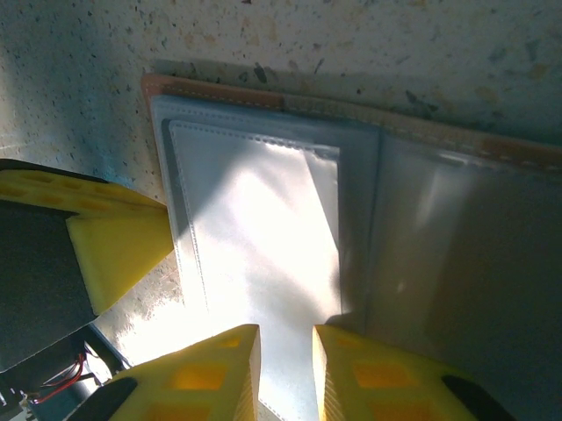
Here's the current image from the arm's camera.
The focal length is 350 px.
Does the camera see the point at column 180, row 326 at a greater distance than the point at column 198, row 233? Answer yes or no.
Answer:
yes
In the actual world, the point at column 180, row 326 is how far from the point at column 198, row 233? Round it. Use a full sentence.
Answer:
The estimated distance from the point at column 198, row 233 to the point at column 180, row 326 is 4 inches.
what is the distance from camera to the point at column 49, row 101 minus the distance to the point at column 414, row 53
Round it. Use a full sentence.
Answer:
The depth of the point at column 49, row 101 exceeds that of the point at column 414, row 53 by 5 inches.
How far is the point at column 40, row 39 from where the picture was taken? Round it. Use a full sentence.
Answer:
Along the camera's viewing axis, the point at column 40, row 39 is 6 inches out.
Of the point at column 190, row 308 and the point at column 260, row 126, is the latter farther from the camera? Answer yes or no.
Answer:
no
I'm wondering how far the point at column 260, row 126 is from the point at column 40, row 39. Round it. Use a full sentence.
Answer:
The distance of the point at column 40, row 39 from the point at column 260, row 126 is about 6 inches.
